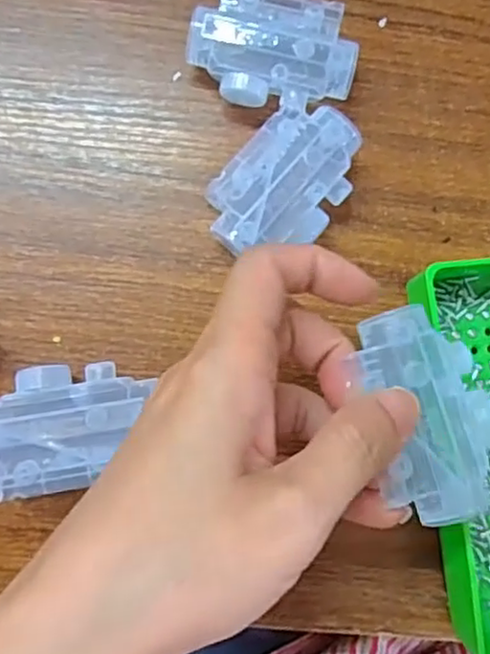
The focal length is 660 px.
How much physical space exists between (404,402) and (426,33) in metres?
0.18

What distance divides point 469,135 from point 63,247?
186 millimetres

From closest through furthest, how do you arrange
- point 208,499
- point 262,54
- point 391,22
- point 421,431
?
point 208,499 < point 421,431 < point 262,54 < point 391,22

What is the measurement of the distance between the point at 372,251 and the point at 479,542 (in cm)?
12.6

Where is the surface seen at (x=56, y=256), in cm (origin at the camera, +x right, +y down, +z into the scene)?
(-7.8, -3.0, 27.6)

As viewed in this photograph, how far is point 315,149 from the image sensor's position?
0.26m

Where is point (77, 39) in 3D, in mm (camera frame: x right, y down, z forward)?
(-73, -125, 280)

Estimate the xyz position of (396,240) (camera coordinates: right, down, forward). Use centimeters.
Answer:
(6.7, -3.8, 28.5)

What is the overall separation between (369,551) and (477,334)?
10.0cm

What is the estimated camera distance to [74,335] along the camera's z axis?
0.902 ft

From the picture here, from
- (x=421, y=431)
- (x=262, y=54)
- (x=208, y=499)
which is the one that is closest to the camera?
(x=208, y=499)

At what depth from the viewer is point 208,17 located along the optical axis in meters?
0.26

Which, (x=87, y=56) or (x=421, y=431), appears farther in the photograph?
(x=87, y=56)

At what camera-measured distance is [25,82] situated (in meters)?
0.28

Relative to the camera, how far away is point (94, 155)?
279 millimetres

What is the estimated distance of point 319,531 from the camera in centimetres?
17.4

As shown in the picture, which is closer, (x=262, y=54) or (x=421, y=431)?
(x=421, y=431)

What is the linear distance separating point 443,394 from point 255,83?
14.6 centimetres

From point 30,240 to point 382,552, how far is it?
19.5 cm

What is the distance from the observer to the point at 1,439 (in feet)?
0.81

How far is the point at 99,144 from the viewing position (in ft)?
0.92

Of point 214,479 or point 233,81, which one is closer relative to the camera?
point 214,479

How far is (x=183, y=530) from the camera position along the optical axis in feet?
0.54
